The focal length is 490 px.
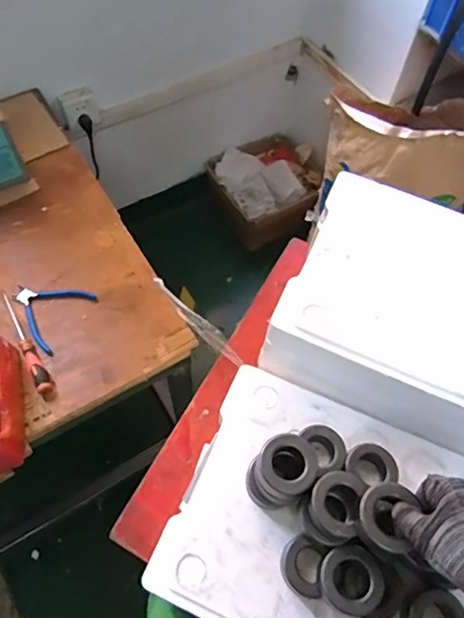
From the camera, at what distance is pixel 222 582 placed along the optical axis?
20.52 inches

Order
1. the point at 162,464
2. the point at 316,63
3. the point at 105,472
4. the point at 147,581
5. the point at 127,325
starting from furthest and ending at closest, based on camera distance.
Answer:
the point at 316,63, the point at 105,472, the point at 127,325, the point at 162,464, the point at 147,581

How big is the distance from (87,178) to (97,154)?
1.524ft

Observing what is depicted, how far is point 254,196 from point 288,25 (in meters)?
0.499

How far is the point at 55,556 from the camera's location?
1.239m

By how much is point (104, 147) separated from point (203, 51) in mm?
393

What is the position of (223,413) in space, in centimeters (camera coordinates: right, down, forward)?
(-1.1, 13.2, 61.7)

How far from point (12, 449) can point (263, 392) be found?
1.360 ft

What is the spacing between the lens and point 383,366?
22.57 inches

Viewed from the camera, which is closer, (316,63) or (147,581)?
(147,581)

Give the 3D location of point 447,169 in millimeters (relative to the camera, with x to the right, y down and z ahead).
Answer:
(505, -327, 1139)

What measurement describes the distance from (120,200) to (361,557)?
1.397 m

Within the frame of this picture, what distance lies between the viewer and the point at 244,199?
1.603m

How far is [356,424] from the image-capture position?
2.036 feet

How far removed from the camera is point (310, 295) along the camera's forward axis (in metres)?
0.604

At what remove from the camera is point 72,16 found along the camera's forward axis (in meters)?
1.141

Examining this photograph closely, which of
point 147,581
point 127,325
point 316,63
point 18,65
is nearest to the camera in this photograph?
point 147,581

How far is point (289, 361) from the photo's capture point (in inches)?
25.63

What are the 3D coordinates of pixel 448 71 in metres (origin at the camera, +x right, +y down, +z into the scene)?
(0.613, -0.671, 1.374)

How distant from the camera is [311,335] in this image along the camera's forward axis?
1.919ft

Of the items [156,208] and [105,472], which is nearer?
[105,472]

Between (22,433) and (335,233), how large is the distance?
571mm
